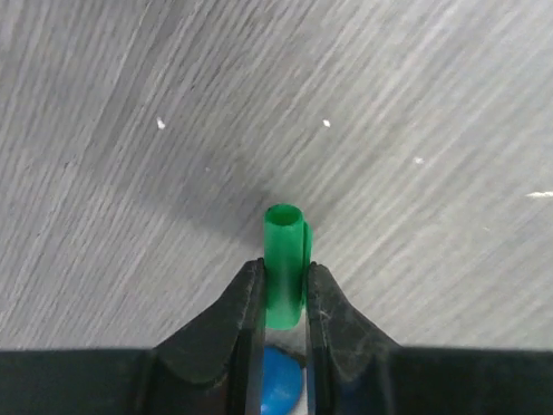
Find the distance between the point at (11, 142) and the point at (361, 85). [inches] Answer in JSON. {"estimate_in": 3.8}
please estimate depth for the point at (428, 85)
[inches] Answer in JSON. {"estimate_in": 5.0}
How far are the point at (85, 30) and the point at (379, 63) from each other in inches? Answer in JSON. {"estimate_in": 2.9}
